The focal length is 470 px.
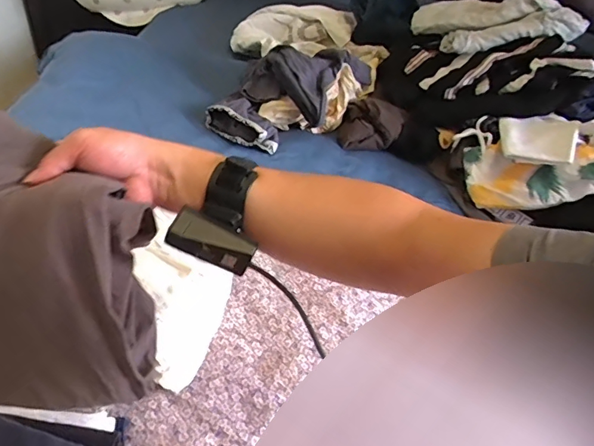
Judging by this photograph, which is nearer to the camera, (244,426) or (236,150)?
(244,426)

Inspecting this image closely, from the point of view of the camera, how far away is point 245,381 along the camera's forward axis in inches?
24.23

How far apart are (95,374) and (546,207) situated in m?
0.745

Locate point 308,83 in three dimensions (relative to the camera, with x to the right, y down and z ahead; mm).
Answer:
(21, -267, 887)

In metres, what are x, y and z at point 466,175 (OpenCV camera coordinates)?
(0.320, -0.091, 0.893)

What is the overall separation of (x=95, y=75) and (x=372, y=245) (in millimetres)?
757

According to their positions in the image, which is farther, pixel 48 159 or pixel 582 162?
pixel 582 162

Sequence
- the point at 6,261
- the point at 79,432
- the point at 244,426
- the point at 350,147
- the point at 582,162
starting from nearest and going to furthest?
the point at 6,261
the point at 79,432
the point at 244,426
the point at 582,162
the point at 350,147

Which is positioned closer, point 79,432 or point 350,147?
point 79,432

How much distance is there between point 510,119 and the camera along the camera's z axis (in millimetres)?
876

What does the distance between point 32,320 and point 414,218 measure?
0.316 m

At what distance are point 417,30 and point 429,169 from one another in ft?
1.031

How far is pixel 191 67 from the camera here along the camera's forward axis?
3.402ft

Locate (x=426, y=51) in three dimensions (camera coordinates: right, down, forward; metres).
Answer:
(0.265, -0.352, 0.955)

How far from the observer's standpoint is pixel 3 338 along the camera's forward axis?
38.7 centimetres

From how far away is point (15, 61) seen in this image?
59.17 inches

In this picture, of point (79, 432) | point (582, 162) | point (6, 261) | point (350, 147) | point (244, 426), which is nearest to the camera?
point (6, 261)

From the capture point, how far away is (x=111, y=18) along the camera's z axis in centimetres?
136.7

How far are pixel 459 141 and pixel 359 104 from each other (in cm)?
20.9

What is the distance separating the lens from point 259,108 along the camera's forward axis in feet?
3.090

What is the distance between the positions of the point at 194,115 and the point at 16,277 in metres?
0.610

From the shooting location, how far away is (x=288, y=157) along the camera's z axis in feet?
2.831

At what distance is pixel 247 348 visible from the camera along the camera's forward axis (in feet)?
2.143
